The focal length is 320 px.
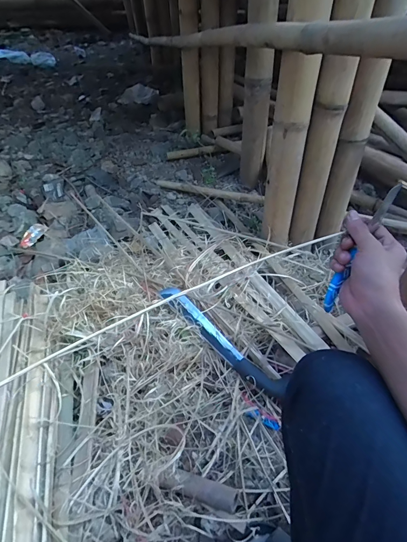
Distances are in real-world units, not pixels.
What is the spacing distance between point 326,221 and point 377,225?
0.63 meters

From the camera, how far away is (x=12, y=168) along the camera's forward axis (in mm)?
1400

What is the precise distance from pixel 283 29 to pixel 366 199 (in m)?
0.79

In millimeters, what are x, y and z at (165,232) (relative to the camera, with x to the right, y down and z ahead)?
(-135, -137, 1124)

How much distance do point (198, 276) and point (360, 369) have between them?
57.7 centimetres

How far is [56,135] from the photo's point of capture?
5.391 ft

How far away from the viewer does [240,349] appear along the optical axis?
776 millimetres

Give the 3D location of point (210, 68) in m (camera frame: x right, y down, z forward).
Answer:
(0.034, -0.948, 1.497)

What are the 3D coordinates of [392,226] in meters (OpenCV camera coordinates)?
(0.600, -0.141, 1.020)

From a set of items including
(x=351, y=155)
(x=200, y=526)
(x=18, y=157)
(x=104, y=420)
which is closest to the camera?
(x=200, y=526)

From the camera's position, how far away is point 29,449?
618mm

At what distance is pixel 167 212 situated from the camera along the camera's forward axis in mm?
1253

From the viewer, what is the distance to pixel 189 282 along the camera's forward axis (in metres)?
0.88

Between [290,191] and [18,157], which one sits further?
[18,157]

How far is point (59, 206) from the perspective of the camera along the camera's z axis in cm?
124.5

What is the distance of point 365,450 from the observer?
0.32m

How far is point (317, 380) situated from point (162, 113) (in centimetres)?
188.9

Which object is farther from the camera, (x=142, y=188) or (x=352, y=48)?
(x=142, y=188)

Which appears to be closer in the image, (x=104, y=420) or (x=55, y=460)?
(x=55, y=460)

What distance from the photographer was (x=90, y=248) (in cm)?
99.5

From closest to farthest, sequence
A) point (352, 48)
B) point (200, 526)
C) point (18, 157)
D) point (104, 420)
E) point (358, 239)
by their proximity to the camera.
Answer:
1. point (358, 239)
2. point (352, 48)
3. point (200, 526)
4. point (104, 420)
5. point (18, 157)

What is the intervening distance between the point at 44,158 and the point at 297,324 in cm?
138.2

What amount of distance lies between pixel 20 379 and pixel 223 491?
482 millimetres
